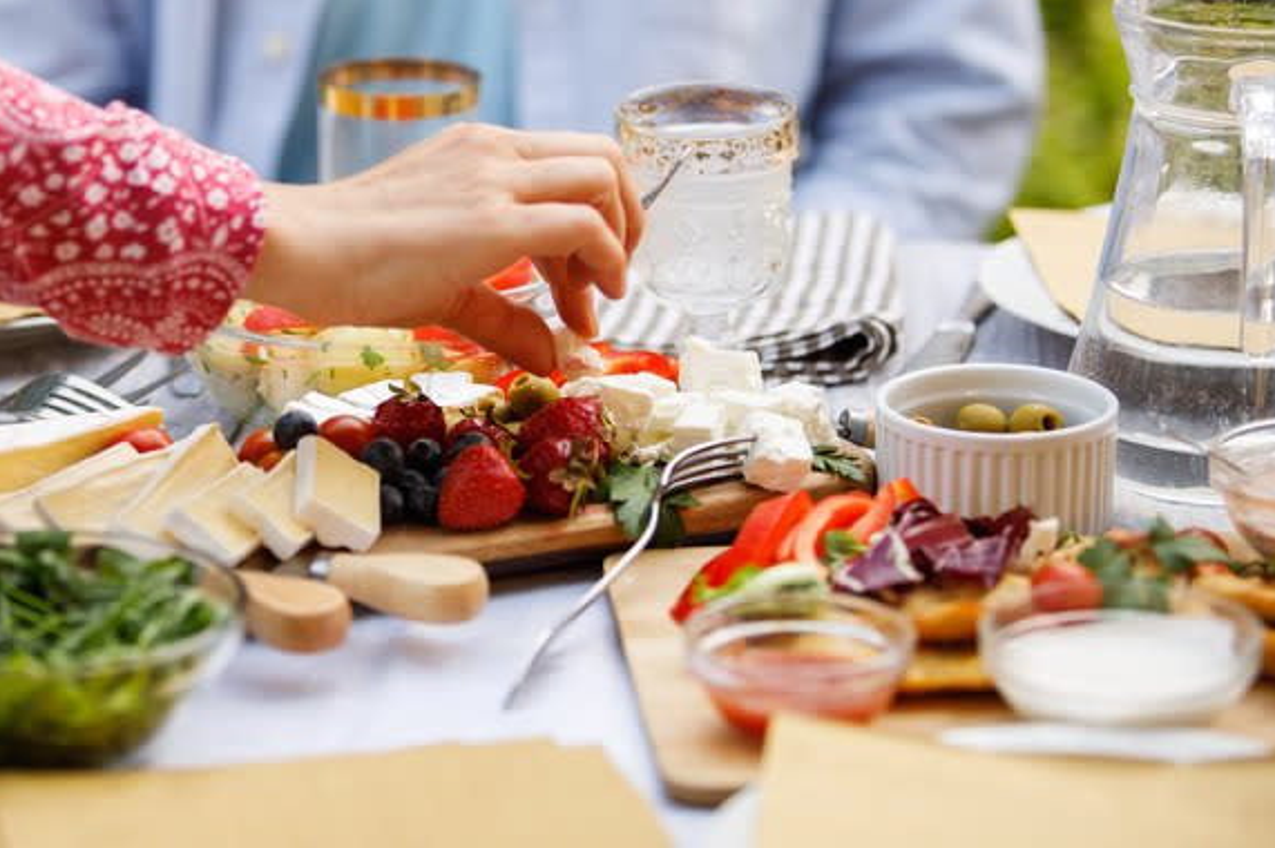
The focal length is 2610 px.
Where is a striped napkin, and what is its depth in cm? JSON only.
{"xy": [802, 309], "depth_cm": 123.0}
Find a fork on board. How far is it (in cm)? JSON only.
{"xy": [670, 483], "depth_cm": 98.8}
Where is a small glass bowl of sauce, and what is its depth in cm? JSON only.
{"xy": [1122, 659], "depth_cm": 83.3}
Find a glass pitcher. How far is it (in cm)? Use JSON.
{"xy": [1206, 219], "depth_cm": 102.5}
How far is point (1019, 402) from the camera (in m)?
1.00
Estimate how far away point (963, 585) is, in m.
0.89
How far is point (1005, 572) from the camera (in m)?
0.90
